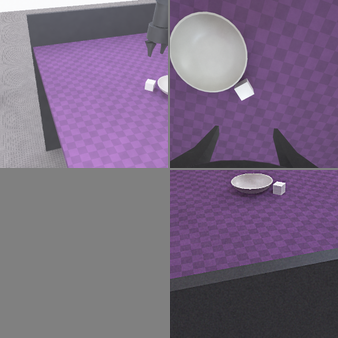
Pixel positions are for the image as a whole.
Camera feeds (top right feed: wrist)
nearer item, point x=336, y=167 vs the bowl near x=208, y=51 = bowl near x=208, y=51
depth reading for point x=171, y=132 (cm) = 25.1
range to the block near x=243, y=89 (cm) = 20.1
